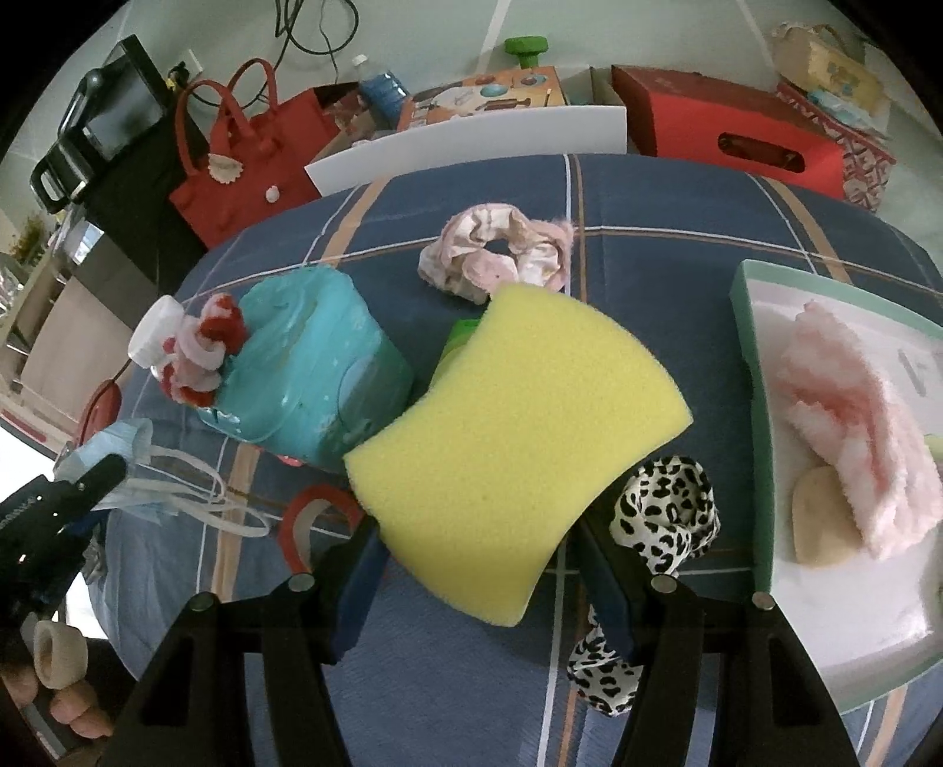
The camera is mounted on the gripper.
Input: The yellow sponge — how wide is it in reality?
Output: 57 millimetres
